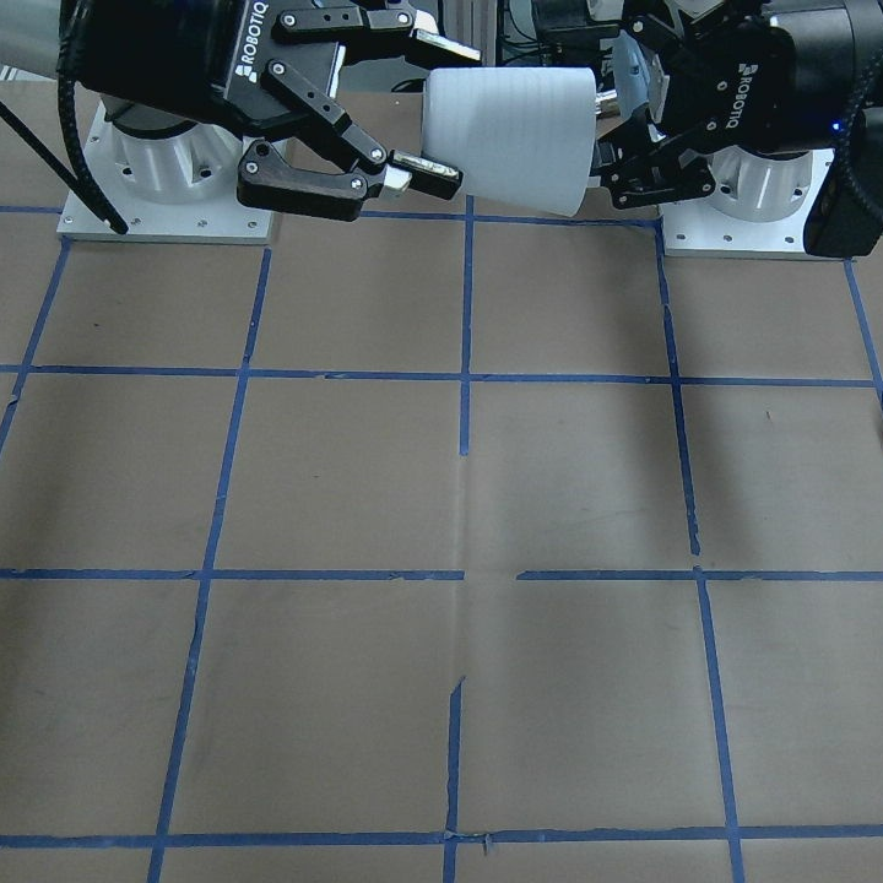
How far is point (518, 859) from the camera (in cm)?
72.4
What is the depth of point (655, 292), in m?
1.04
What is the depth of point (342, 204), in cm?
41.0
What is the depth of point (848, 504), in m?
0.91
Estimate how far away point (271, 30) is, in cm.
40.8
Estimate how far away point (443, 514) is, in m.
0.88
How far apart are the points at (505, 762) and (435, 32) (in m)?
0.59
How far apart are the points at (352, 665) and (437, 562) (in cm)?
12.9
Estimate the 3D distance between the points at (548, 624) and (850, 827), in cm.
31.9
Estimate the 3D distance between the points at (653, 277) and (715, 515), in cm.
32.4
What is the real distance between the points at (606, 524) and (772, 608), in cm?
18.4
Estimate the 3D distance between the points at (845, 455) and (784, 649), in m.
0.24
